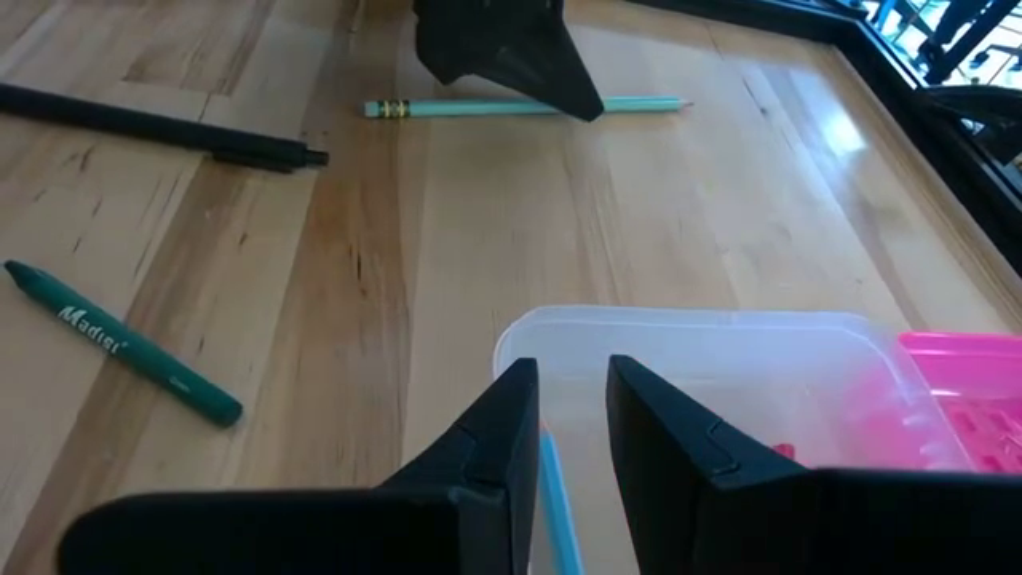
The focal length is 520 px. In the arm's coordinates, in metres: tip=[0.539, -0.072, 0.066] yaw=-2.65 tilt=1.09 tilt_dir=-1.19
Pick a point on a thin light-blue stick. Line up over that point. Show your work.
Thin light-blue stick: at (556, 499)
Going straight down, the gripper lands at: (516, 485)
Gap right in the image ~ 0.011 m
Gap up in the image ~ -0.006 m
Image right, in the arm's axes = (cos(yaw), sin(yaw)) = (cos(-2.65), sin(-2.65)) = (-0.882, -0.472)
Image up, in the arm's axes = (-sin(yaw), cos(yaw)) = (0.472, -0.882)
Move = gap right * image right + gap up * image up = 0.011 * (-0.882, -0.472) + (-0.006) * (0.472, -0.882) = (-0.013, 0.000) m
Target = tip + move = (0.539, -0.072) + (-0.013, 0.000) = (0.526, -0.072) m
Length of the move = sqrt((-0.013)**2 + 0.000**2) = 0.013 m
Lined up to begin with (within 0.02 m)? 0.013 < 0.02, so yes
